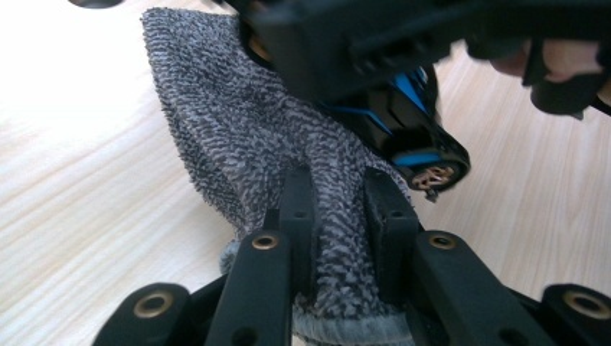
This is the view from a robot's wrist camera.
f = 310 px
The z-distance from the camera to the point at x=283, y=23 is 6.1 cm.
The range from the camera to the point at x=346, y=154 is 9.7 cm.
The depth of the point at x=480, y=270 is 6.1 cm.
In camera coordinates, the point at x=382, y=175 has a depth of 9.5 cm.
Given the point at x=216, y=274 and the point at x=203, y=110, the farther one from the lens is the point at x=216, y=274.
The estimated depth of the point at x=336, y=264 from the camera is 8.0 cm.
